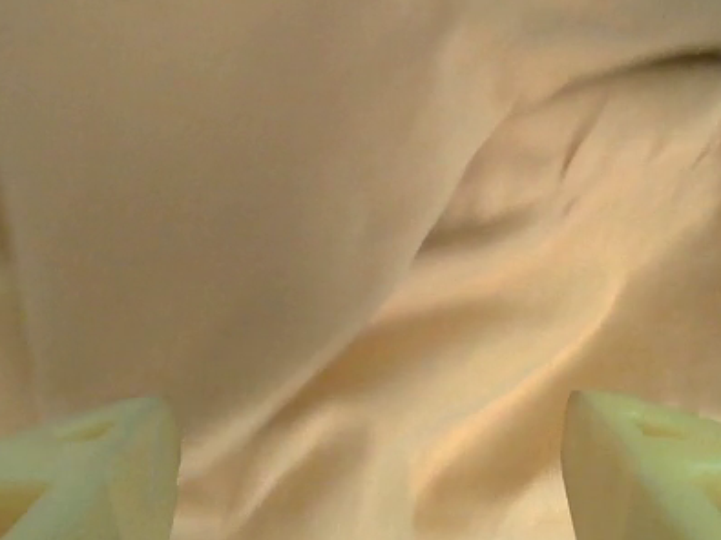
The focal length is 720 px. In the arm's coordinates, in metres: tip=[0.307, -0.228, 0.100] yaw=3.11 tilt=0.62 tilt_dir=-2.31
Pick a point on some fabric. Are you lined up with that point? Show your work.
Fabric: at (553, 77)
Where the gripper would land, going straight down: (259, 349)
Offset right in the image ≈ 0.071 m
Offset up in the image ≈ 0.056 m
Image right, in the arm's axes = (cos(yaw), sin(yaw)) = (cos(3.11), sin(3.11)) = (-1.000, 0.032)
Image up, in the arm's axes = (-sin(yaw), cos(yaw)) = (-0.032, -1.000)
Move = offset right × image right + offset up × image up = 0.071 × (-1.000, 0.032) + 0.056 × (-0.032, -1.000) = (-0.073, -0.054) m
New position = tip + move = (0.307, -0.228) + (-0.073, -0.054) = (0.234, -0.282) m
Distance to move = √((-0.073)² + (-0.054)²) = 0.091 m
Lined up (within 0.02 m)? 0.091 ≥ 0.02, so no
